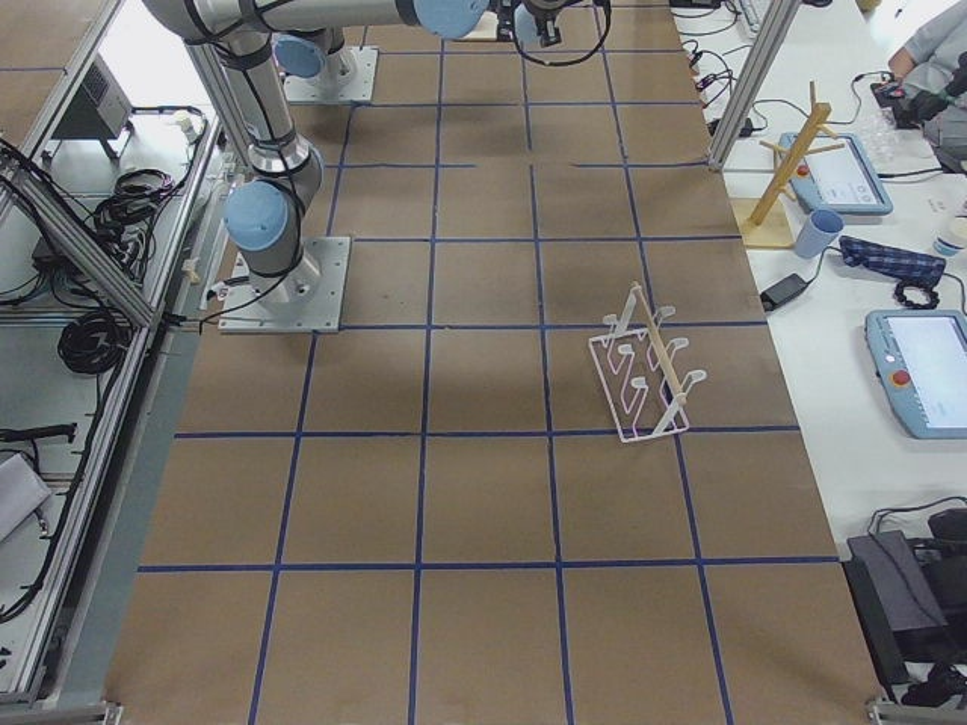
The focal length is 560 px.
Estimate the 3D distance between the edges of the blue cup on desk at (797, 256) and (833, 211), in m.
0.12
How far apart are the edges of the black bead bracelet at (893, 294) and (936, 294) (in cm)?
9.6
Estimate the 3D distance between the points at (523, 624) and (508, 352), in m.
0.51
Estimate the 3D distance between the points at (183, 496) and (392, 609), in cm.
43.3
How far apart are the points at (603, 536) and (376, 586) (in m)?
0.39
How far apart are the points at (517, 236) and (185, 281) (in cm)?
158.9
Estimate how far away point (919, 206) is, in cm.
144.7
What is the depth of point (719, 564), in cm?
94.2
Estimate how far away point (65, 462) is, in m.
1.71
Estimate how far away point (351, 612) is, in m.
0.91
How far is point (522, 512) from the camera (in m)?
0.99
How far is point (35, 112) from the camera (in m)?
1.49
